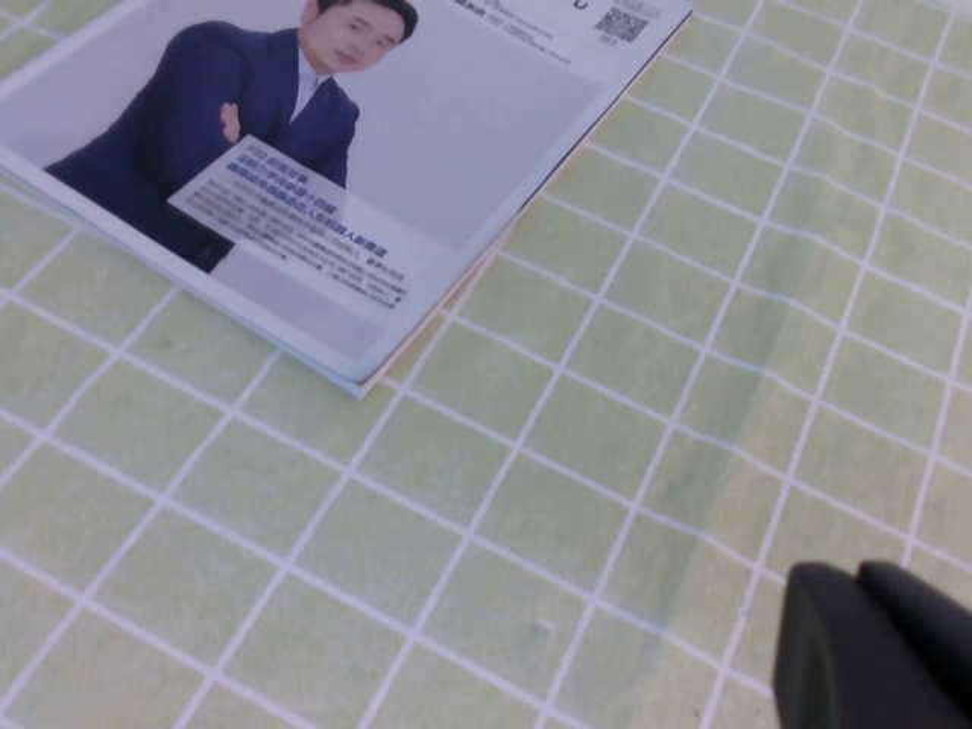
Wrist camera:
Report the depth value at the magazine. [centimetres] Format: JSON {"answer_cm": 39.6}
